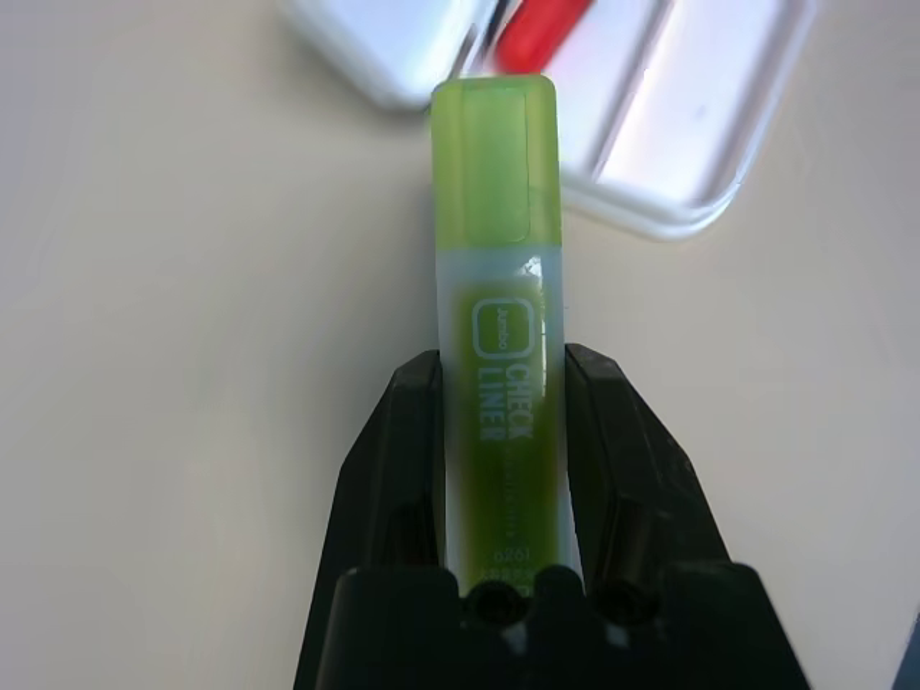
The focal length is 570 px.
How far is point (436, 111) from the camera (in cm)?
11.2
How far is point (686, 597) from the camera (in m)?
0.060
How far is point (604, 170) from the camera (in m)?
0.175
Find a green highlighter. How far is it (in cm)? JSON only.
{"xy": [493, 125], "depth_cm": 10.9}
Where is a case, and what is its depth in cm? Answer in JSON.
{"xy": [669, 85], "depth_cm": 17.6}
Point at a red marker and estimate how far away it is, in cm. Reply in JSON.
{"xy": [541, 25], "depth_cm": 17.1}
